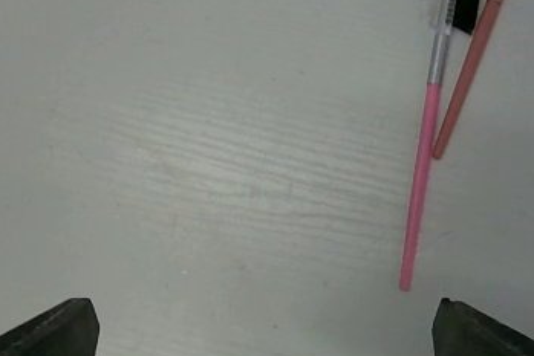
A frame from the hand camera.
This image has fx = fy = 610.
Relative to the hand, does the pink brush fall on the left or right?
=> Right.
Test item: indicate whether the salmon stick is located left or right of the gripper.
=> Right, that's it.
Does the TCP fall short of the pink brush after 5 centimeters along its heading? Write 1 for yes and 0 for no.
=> 1
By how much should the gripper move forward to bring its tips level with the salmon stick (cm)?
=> Still 13.6 centimeters.
